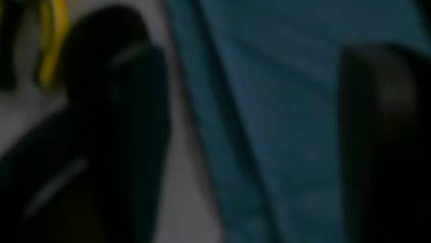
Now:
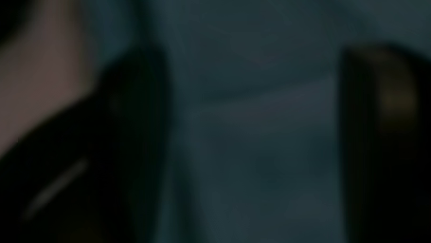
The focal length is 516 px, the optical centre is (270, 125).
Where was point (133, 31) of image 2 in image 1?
[236, 152]
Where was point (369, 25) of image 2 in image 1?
hidden
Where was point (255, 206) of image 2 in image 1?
out of view
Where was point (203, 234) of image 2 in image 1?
out of view
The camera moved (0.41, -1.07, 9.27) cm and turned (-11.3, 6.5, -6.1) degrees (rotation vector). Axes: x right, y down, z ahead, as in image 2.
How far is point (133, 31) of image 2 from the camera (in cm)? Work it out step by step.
Match in image 1: (236, 152)
Lens distortion: small
Without the rotation = (236, 152) rotated by (11.3, -6.5, 6.1) degrees = (179, 42)
Shift in x = 179 − 133 = 46 px
Pixels from centre = 179 − 270 = -91 px
Depth = (focal length × move right − pixels from centre × move ahead) ÷ shift = (516 × 0.41 − (-91) × 9.27) ÷ 46 = (211.56 − (-843.57)) ÷ 46 = 1055.13 ÷ 46 = 22.9 cm
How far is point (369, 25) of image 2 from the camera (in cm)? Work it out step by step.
Match in image 1: hidden, so can't triangulate
Estimated depth ≈ 21.6 cm
